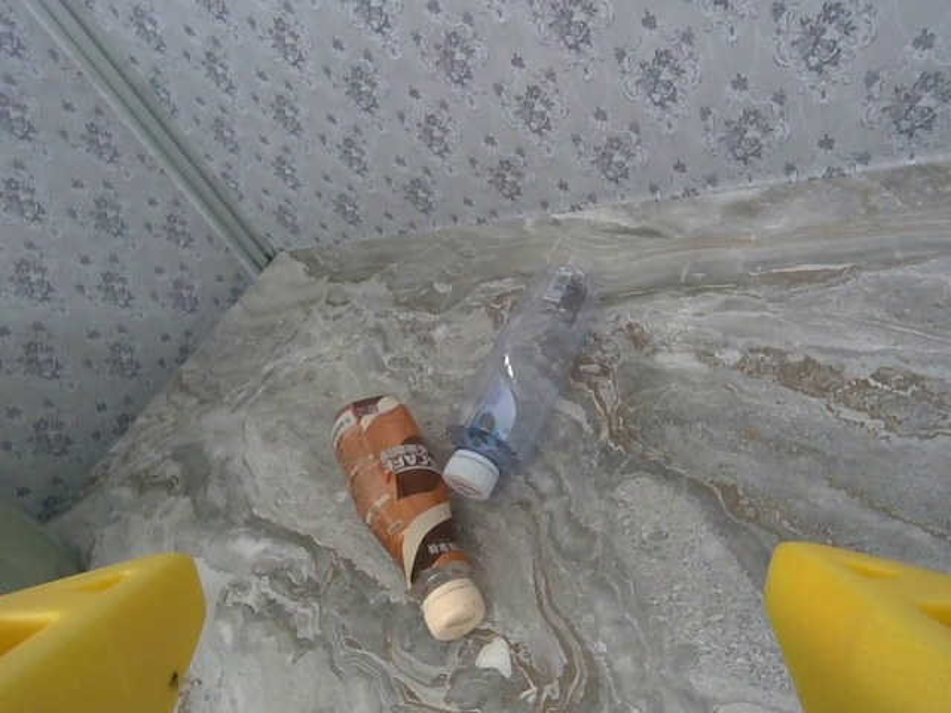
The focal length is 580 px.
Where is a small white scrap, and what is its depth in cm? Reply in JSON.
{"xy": [492, 655], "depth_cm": 30.7}
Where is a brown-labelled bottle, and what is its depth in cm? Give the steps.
Position in the image: (393, 483)
Edges: (375, 534), (449, 498)
Size in pixels = sqrt((449 - 375)**2 + (534 - 498)**2) = 82 px
Physical size ~ 4.9 cm
Depth = focal length * physical size / size in pixels = 580 * 4.9 / 82 = 34.7 cm
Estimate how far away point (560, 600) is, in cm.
31.3
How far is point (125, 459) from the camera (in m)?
0.601
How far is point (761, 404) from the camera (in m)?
0.345
